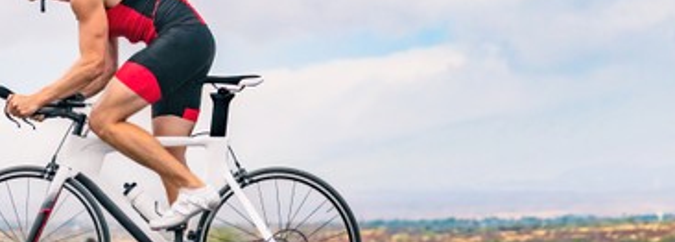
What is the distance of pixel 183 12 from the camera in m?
7.46

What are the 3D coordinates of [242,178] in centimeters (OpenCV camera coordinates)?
(-43, 26, 755)

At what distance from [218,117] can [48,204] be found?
88 cm

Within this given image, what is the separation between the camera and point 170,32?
7395mm

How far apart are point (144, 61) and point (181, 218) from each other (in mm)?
753

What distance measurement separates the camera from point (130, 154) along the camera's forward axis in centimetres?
747

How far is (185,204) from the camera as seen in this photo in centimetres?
754

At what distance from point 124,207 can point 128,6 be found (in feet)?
3.06

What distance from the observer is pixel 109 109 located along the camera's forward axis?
7.37 metres

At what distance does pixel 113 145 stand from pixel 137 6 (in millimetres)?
632

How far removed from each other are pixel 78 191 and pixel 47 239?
0.29m

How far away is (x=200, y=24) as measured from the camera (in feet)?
24.5

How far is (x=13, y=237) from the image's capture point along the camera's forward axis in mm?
7678

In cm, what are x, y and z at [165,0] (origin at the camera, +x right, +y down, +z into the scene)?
(-78, -54, 747)

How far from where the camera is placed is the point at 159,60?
7.34 metres

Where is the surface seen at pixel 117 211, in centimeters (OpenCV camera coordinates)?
(-102, 42, 763)

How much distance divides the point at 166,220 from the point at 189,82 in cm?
64

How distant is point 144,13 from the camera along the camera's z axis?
294 inches
